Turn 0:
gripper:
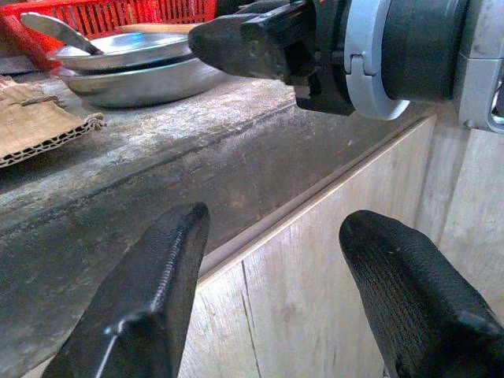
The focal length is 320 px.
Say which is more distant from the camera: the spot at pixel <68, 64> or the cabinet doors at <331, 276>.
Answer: The cabinet doors at <331, 276> is deeper.
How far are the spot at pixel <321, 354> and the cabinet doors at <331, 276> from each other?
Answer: Just about 13.0 centimeters.
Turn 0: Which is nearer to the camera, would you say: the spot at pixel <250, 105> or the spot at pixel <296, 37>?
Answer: Looks like the spot at pixel <296, 37>.
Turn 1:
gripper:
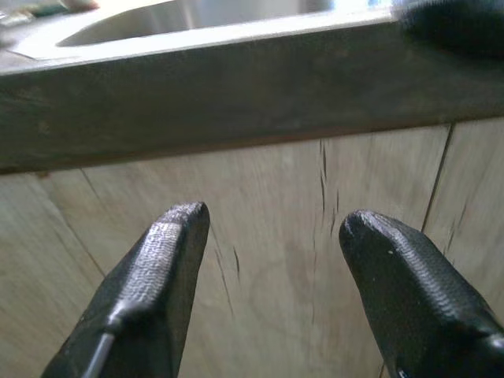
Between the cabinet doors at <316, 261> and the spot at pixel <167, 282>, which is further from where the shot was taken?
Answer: The more distant is the cabinet doors at <316, 261>.
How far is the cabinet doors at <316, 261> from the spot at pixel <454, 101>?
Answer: That's roughly 21.9 centimeters.
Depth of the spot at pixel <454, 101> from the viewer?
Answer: I'd say 23.4 centimeters.
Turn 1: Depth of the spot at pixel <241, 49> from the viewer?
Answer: Depth: 21.6 centimeters.
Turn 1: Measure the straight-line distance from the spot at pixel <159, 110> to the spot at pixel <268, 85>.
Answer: Approximately 8.5 centimeters.
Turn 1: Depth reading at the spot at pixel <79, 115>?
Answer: About 24.8 centimeters.
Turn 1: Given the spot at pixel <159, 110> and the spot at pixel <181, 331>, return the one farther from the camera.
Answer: The spot at pixel <159, 110>, by depth.
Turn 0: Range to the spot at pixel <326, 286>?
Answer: Around 34.4 centimeters.
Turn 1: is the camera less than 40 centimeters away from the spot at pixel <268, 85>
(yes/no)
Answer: yes
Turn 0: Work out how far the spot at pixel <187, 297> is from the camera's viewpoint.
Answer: About 7.5 centimeters.
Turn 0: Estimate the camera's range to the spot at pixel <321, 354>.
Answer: 40.4 centimeters, roughly.
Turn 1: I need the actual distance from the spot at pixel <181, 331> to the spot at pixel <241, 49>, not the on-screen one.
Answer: Roughly 19.1 centimeters in a straight line.
